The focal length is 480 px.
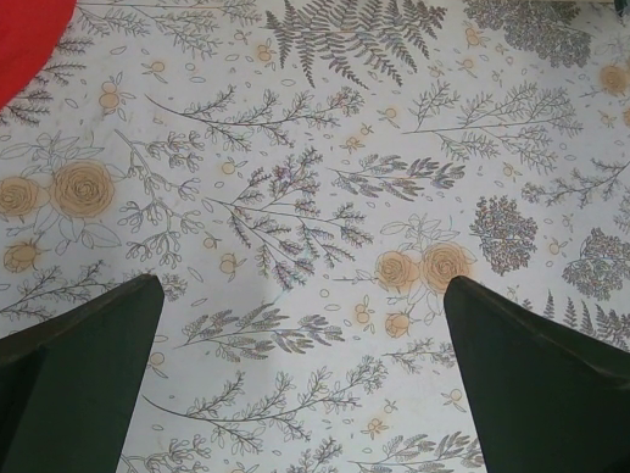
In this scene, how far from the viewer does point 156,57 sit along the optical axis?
1.102ft

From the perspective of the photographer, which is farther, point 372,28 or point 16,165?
point 372,28

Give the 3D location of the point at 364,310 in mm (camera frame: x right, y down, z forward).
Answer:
(35, 52, 336)

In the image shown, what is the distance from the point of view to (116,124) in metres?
0.321

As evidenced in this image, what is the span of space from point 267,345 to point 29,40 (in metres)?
0.252

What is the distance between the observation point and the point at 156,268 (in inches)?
12.21

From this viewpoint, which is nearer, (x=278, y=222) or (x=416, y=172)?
(x=278, y=222)

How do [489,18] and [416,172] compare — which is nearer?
[416,172]

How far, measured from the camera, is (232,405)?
1.002 ft

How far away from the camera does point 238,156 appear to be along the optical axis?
0.336 meters

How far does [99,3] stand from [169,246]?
7.30 inches

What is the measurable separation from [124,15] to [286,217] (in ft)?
0.617

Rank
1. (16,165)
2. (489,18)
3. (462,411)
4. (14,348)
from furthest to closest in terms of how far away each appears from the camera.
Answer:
1. (489,18)
2. (462,411)
3. (16,165)
4. (14,348)

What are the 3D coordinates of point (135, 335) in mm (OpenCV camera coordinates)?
(-49, 27, 130)

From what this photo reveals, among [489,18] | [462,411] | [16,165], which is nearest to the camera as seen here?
[16,165]

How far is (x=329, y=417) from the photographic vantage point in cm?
31.7

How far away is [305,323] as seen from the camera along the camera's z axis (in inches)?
12.79

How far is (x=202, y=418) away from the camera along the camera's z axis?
30.0 centimetres

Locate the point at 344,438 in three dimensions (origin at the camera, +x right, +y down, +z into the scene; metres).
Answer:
(0.019, 0.134, 0.317)

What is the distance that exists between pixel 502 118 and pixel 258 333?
0.263 metres

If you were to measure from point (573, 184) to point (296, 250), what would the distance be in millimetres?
244

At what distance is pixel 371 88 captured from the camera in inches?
14.53

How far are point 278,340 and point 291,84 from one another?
0.616 feet
